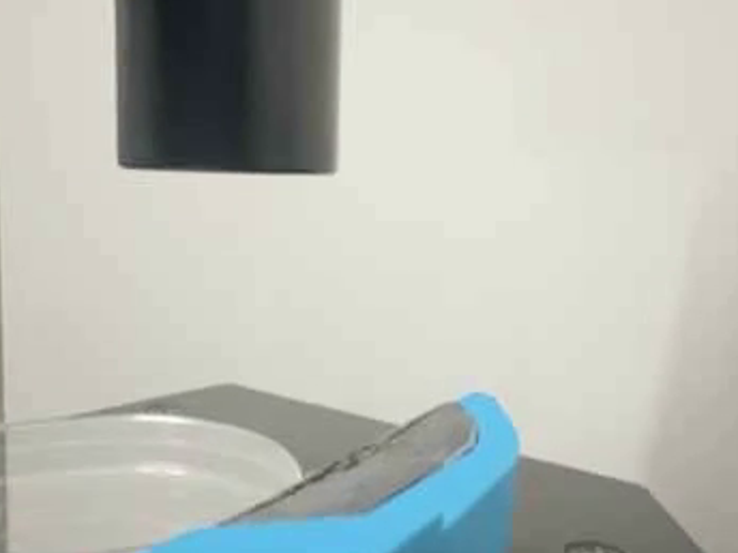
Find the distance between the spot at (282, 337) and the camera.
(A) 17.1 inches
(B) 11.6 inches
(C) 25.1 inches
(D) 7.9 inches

C

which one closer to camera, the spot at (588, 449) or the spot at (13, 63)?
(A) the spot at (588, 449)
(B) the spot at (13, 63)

A

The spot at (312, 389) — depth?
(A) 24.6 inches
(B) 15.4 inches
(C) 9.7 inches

A

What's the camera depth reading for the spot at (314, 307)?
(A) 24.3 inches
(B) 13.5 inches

A

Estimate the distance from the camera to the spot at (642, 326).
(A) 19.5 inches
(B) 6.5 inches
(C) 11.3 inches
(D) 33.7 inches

A

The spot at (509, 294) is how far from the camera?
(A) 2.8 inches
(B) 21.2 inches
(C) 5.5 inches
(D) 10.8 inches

B

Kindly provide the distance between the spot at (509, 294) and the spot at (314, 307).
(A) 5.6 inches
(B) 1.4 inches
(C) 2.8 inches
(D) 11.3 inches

A

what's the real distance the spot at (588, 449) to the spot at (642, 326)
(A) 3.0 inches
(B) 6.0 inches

A

